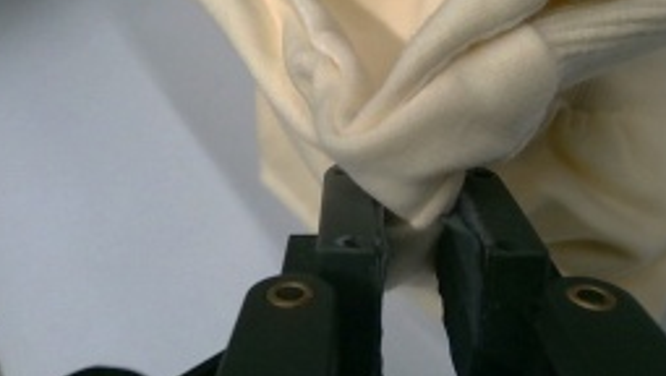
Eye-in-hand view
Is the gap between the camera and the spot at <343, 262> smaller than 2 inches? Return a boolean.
False
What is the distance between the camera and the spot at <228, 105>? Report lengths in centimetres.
21.4 centimetres.
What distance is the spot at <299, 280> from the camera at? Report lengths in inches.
2.8 inches.
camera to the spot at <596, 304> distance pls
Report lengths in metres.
0.069 metres.
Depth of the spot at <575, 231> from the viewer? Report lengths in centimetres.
12.8 centimetres.
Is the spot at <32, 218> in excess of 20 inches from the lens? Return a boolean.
False
